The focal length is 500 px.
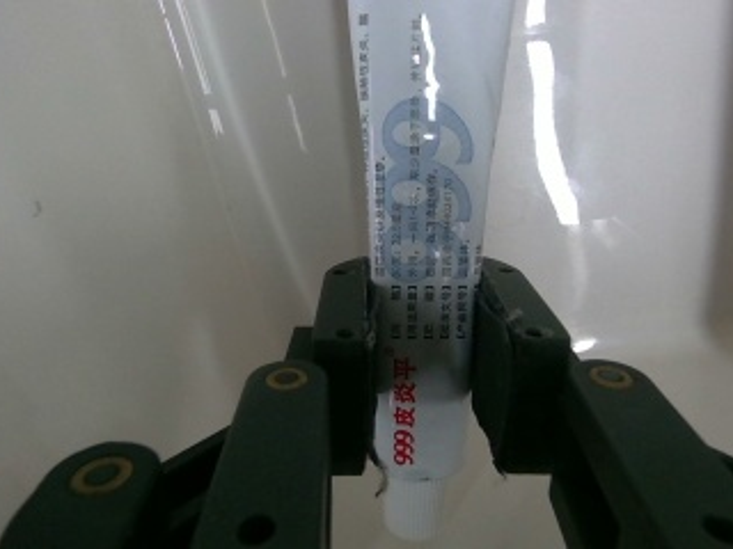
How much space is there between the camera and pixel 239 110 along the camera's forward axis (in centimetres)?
12.9

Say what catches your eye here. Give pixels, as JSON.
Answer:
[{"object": "white ointment tube", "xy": [429, 172]}]

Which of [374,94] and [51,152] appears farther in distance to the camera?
[51,152]

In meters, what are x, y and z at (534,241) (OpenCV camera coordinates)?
(0.047, -0.009, 0.136)

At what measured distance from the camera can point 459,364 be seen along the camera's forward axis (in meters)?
0.10

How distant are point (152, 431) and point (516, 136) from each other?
154 mm

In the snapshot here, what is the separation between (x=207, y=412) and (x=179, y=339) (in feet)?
0.10

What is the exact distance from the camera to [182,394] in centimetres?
17.0

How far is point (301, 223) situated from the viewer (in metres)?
0.14

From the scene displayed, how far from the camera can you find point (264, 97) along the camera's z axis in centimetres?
12.7

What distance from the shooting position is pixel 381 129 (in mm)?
80

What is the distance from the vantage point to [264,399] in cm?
6.7

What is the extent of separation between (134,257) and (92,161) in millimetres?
29

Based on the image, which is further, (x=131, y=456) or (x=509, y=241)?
(x=509, y=241)

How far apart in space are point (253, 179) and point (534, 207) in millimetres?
76

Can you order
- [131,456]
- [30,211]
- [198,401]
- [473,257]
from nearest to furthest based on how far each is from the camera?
[131,456] < [473,257] < [30,211] < [198,401]

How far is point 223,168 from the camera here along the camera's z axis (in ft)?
0.45

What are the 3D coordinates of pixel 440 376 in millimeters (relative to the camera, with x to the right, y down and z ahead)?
(14, 20, 96)
